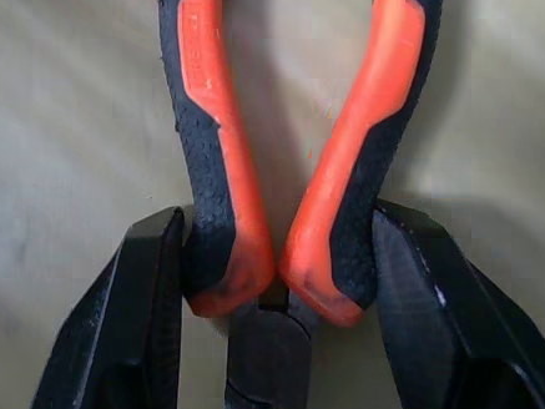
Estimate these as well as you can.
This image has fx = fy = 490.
**With the spot at [272, 403] as zero, what's the depth of the spot at [150, 112]? Answer in cm.**
2.0

**With the spot at [81, 373] as zero, what's the depth of the orange-and-black pliers at [362, 121]? Answer in cm.**
3.0

**With the spot at [50, 373] as zero, what's the depth of the spot at [236, 324]? Answer in cm.**
2.9

**How far away does the spot at [247, 268] sit from the point where this was shot? Answer in cm.**
8.7

**Please tell me the depth of the spot at [54, 92] as seen from the camera. Answer in cm.**
11.0

**Roughly how far is the spot at [272, 403] from the spot at [50, 373] in the actual scene? Answer in cm.**
4.2

